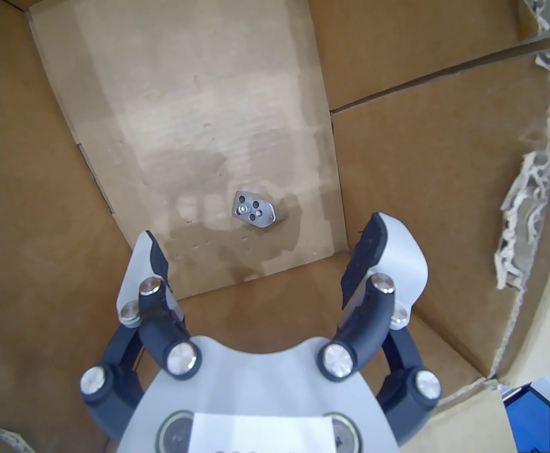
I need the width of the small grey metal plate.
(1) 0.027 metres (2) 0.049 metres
(1)

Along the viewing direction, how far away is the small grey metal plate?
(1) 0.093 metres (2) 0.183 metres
(2)

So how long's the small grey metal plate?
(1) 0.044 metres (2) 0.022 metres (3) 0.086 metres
(1)

